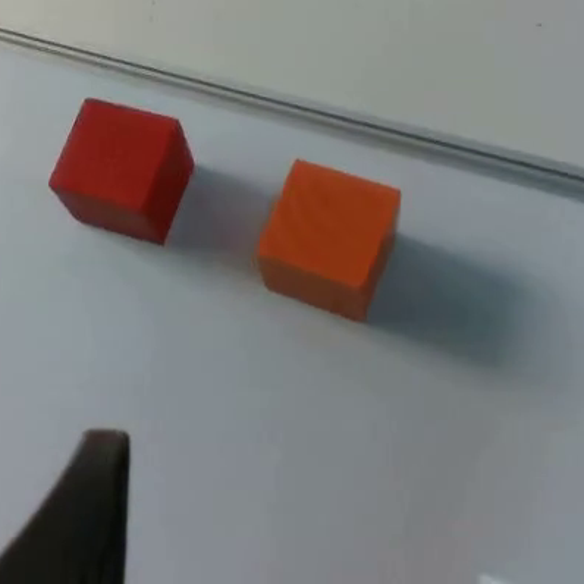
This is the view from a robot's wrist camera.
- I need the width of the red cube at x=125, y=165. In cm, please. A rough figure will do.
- About 6 cm.
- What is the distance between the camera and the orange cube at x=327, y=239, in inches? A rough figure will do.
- Maybe 15 in.
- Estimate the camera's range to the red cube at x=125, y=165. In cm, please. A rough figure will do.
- About 41 cm.
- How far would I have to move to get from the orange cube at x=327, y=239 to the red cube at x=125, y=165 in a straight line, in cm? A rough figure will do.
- roughly 10 cm
